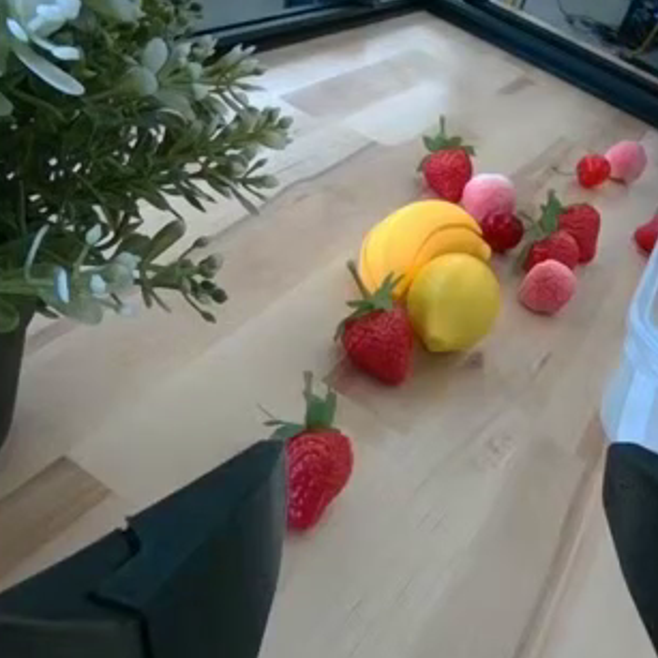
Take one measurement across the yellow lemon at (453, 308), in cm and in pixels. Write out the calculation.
Real span ≈ 4.5 cm
Edge pixels: (453, 253), (453, 350)
Apparent span = 350 − 253 = 97 px
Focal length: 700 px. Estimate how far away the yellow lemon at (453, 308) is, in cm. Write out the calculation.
Distance from the camera = focal length × real span / apparent span = 700 × 4.5 / 97 = 32.5 cm
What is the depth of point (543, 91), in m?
0.58
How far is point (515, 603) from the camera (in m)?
0.22
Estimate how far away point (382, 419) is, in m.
0.26
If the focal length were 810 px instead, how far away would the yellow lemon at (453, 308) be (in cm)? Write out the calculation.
Distance from the camera = focal length × real span / apparent span = 810 × 4.5 / 97 = 37.6 cm
